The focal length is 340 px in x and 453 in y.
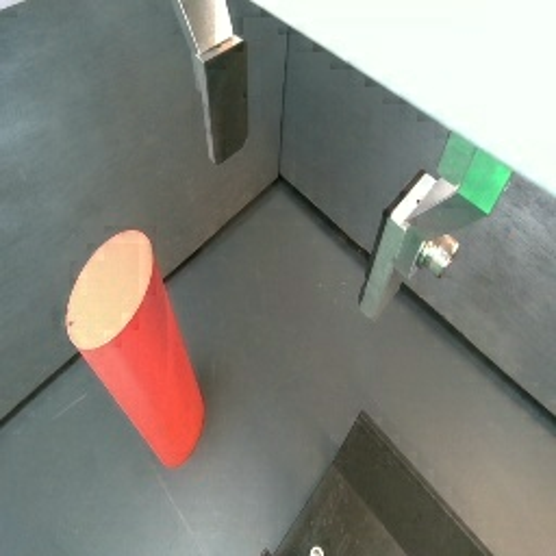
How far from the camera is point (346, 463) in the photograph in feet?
0.840

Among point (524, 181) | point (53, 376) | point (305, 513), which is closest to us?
point (305, 513)

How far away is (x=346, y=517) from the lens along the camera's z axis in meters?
0.245

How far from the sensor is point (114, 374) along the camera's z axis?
0.166m

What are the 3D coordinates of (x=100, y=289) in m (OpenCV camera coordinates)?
(-0.081, 0.003, 0.161)

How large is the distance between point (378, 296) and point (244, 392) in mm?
187

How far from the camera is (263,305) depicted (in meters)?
0.336

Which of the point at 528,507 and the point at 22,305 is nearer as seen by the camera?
the point at 528,507

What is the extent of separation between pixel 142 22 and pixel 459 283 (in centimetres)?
34.9

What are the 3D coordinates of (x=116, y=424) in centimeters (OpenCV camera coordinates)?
(-13.1, 9.1, 28.4)

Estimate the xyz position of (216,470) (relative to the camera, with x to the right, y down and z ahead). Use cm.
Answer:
(-4.4, 11.2, 26.7)

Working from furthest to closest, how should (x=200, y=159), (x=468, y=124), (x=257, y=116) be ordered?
(x=257, y=116) → (x=200, y=159) → (x=468, y=124)

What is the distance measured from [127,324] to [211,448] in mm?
150

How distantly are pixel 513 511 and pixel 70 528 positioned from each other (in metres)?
0.329

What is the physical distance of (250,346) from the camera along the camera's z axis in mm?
316

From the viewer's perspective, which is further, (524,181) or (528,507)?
(524,181)

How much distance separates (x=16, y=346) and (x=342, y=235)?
1.039ft

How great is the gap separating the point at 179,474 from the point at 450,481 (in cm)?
21.2

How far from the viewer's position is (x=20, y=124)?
27.7 centimetres

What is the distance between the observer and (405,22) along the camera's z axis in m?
0.067

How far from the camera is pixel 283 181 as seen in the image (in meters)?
0.417

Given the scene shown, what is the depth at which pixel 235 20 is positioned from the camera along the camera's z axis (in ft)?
1.217

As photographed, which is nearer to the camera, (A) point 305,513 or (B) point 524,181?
(A) point 305,513
